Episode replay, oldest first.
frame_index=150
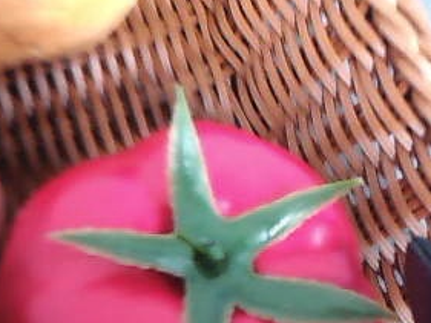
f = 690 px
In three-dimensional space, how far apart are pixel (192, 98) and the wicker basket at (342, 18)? 54 mm
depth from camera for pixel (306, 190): 131 mm
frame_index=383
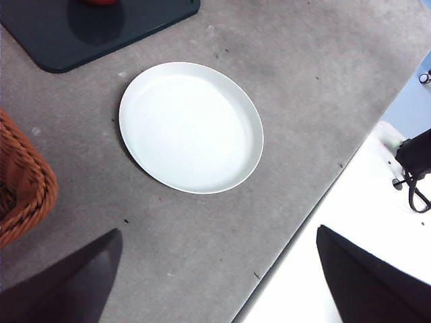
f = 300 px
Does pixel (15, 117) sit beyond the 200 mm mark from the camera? yes
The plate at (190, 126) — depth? 396 mm
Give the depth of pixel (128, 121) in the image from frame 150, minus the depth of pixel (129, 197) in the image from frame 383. -137 mm
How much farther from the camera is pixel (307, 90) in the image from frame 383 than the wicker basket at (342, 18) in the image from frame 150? 337 mm
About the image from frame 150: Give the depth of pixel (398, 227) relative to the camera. 171 mm
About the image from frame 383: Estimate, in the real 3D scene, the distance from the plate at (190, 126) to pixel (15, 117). 191 mm
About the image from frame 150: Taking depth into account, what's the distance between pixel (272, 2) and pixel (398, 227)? 68 mm
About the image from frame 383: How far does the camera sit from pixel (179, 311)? 311 mm
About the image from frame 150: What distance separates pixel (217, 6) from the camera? 206 mm
